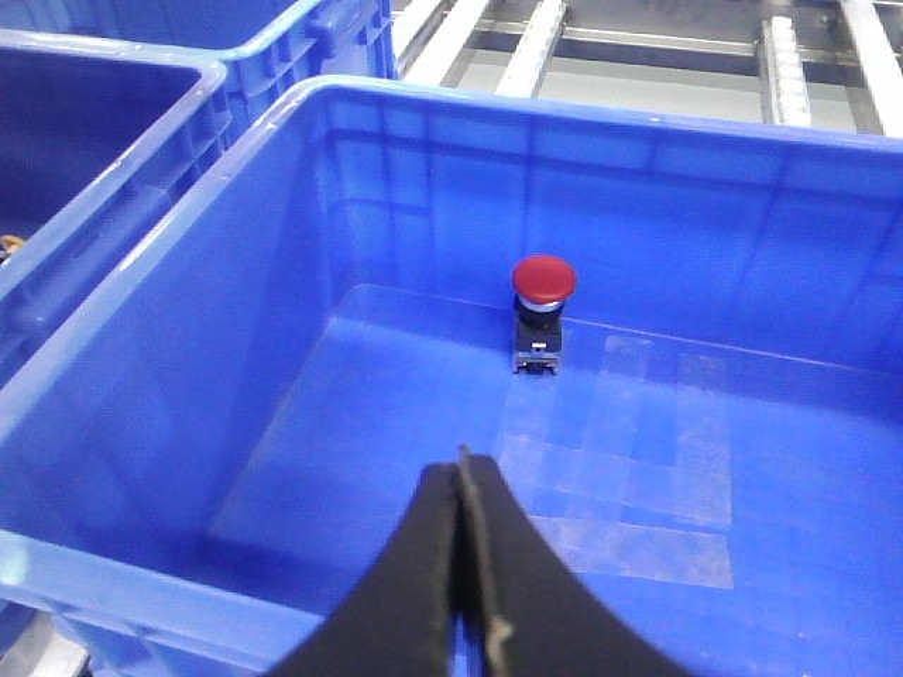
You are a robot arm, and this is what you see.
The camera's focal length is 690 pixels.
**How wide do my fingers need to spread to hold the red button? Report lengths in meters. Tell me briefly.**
About 0.037 metres across.

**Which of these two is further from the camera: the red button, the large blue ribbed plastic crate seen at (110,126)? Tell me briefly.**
Probably the large blue ribbed plastic crate.

